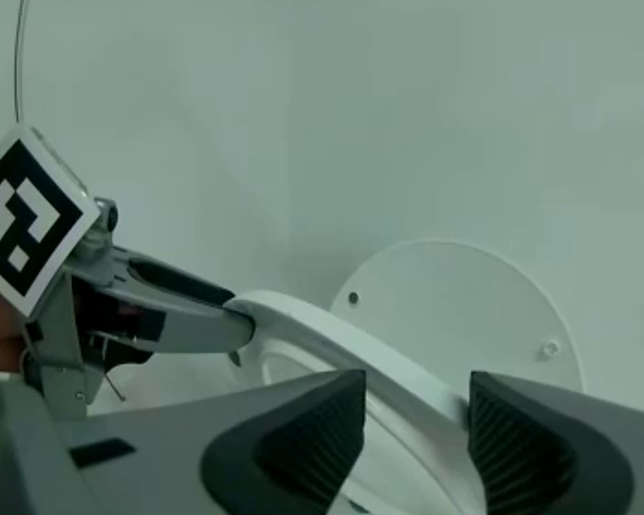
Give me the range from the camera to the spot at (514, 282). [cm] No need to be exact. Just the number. 23
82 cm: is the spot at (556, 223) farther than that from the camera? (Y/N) N
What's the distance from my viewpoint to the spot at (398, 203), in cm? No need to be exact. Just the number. 62
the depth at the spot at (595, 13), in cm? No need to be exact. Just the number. 22
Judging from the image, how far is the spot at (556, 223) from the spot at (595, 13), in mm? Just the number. 414
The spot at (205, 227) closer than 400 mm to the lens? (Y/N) N
